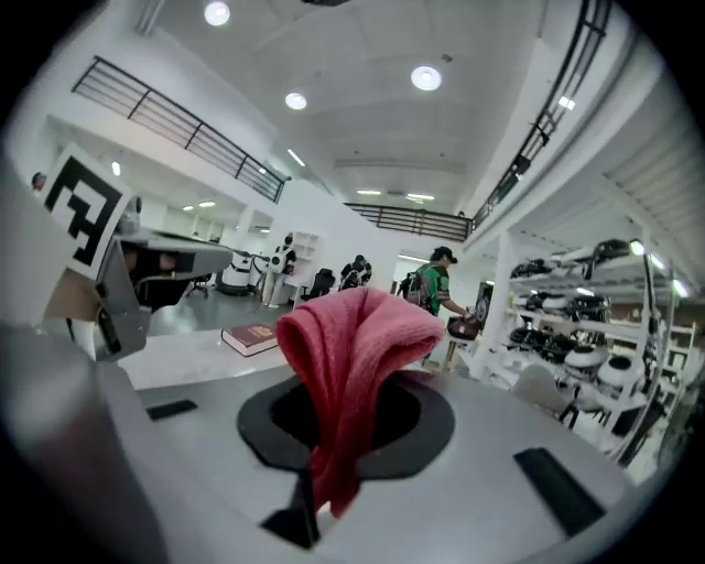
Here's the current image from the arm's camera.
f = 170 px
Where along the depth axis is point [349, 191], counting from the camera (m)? Approx. 6.643 meters
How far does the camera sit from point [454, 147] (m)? Approx. 3.754 meters
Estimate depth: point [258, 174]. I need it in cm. Approx. 410.4 centimeters
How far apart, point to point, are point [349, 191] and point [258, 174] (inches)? Approx. 147.4 inches
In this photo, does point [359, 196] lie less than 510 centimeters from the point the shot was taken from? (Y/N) N
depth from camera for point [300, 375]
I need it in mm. Approx. 69 millimeters
